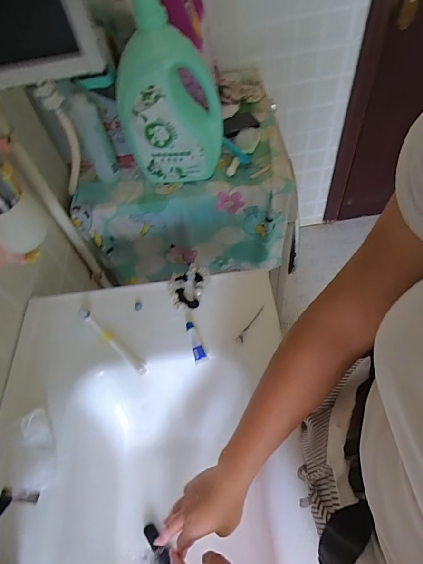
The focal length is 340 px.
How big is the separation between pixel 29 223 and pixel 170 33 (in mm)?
446

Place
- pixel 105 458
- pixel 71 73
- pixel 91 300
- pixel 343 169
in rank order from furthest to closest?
pixel 343 169 > pixel 91 300 > pixel 105 458 > pixel 71 73

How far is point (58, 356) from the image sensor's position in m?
0.592

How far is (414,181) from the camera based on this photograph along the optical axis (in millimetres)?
210

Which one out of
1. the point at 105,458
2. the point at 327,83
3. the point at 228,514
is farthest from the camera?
the point at 327,83

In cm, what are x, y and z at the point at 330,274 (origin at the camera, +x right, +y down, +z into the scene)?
(58.2, -3.8, 166.1)

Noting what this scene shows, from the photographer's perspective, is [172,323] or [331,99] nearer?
[172,323]

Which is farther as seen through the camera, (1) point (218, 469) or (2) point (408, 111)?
(2) point (408, 111)

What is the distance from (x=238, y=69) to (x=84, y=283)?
2.861 feet

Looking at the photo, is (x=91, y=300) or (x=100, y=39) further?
(x=100, y=39)

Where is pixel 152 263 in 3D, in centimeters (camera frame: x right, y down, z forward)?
(-17.4, -5.4, 100.5)

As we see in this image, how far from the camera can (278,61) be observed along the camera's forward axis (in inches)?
45.51

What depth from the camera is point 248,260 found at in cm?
103.1

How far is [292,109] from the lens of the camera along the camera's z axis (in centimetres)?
127.2

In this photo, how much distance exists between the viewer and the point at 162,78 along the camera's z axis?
0.669 m

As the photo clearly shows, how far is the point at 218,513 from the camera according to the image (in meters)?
0.416

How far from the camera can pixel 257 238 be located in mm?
954

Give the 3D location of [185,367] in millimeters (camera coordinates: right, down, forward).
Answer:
(-46, 151, 599)

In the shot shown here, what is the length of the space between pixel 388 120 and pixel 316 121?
29.6 cm

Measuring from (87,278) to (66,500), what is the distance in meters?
0.614

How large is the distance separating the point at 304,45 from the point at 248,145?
1.628ft

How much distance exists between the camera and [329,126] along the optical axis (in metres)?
1.379

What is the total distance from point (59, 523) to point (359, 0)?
144.3 cm
